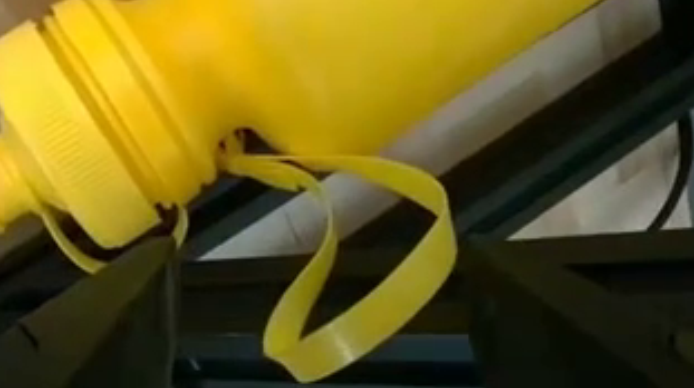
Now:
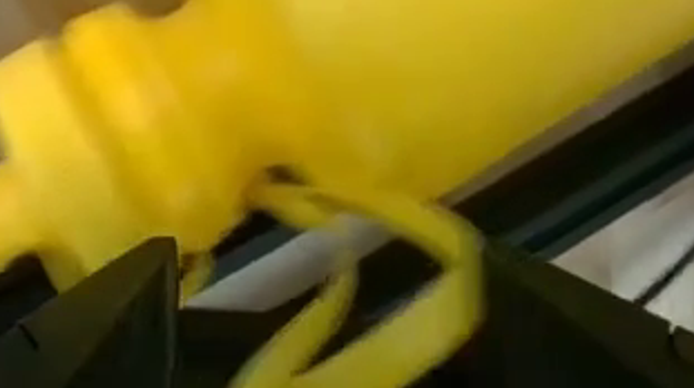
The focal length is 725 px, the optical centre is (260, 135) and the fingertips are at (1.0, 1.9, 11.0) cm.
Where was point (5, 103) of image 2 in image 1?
out of view
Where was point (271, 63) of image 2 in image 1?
[234, 36]
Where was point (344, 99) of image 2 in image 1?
[302, 65]
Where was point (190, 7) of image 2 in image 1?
out of view
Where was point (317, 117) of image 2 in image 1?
[279, 82]
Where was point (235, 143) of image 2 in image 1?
[207, 108]
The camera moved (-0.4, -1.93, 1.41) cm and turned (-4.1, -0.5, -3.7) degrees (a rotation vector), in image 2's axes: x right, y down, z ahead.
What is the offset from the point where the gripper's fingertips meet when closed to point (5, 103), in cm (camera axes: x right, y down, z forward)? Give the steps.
Same point in image 1: out of view, so can't triangulate
Estimated depth ~ 11.5 cm
Right of the camera = (x - centre x) * depth / focal length = (5 - 260) * 11.5 / 725 = -4.0 cm
Down from the camera = (y - centre y) * depth / focal length = (103 - 135) * 11.5 / 725 = -0.5 cm
Offset = (right, down, depth) - fingertips = (-4.0, -0.5, 11.5) - (1.0, 1.9, 11.0) = (-5.0, -2.4, 0.5) cm
Between the fingers? no
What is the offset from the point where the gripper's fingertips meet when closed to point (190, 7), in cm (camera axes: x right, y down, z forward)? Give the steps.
Same point in image 1: out of view, so can't triangulate
Estimated depth ~ 12.6 cm
Right of the camera = (x - centre x) * depth / focal length = (190 - 260) * 12.6 / 725 = -1.2 cm
Down from the camera = (y - centre y) * depth / focal length = (7 - 135) * 12.6 / 725 = -2.2 cm
Offset = (right, down, depth) - fingertips = (-1.2, -2.2, 12.6) - (1.0, 1.9, 11.0) = (-2.2, -4.1, 1.6) cm
Between the fingers? no
